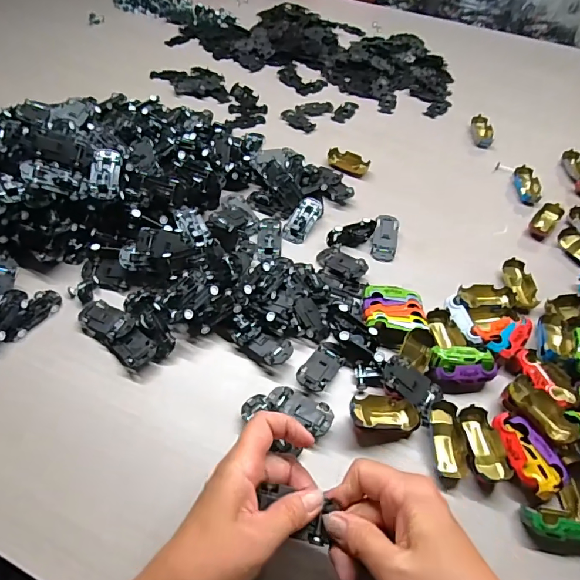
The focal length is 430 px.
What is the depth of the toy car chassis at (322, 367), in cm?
42.3
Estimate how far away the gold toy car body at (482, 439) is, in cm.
38.3
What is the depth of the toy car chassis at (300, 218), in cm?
55.1
